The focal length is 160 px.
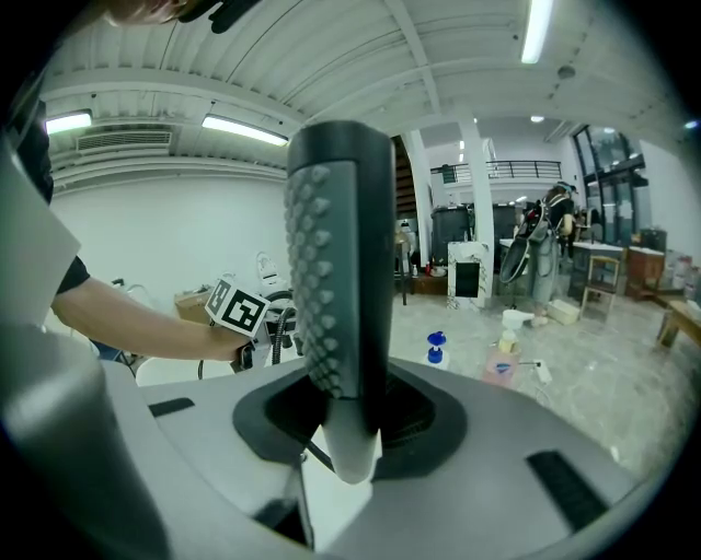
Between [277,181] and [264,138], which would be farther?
[277,181]

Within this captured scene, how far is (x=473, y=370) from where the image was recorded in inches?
37.39

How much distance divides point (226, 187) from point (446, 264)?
3986mm

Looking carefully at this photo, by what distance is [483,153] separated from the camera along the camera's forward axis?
1497mm

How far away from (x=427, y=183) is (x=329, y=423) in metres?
4.149

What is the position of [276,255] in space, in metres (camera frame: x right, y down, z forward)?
(-1.590, -0.501, 3.325)

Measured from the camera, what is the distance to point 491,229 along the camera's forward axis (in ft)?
5.579

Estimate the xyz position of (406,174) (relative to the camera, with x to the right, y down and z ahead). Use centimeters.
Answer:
(116.9, -220.7, 305.5)

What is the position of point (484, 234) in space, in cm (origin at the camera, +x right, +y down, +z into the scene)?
(172.2, -57.4, 176.4)

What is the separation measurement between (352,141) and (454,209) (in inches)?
108.23

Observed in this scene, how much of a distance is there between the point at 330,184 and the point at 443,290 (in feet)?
8.603

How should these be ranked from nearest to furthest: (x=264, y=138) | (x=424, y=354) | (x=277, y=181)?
(x=424, y=354)
(x=264, y=138)
(x=277, y=181)

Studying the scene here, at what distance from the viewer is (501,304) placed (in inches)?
65.85

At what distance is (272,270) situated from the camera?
306.5cm

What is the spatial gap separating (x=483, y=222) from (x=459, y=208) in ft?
1.539

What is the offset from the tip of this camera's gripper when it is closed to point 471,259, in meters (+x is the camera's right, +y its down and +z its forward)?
(1.352, -0.268, 1.506)

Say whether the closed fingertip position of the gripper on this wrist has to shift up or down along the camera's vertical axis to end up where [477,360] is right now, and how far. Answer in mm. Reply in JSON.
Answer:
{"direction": "down", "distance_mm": 579}

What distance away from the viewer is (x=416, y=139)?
8.576 feet

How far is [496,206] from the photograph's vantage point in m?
1.757

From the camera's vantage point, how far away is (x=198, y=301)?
1.532 m

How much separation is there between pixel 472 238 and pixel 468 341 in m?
1.605

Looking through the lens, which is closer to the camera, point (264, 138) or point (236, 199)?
point (264, 138)

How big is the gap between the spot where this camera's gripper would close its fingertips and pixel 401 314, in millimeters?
2015

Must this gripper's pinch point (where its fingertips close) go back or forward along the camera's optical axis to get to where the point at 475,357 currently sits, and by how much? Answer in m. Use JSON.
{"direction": "forward", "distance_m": 0.955}

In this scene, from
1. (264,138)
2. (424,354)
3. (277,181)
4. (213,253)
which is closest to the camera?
(424,354)

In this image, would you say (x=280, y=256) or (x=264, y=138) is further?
(x=280, y=256)

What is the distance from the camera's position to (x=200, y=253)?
2106 mm
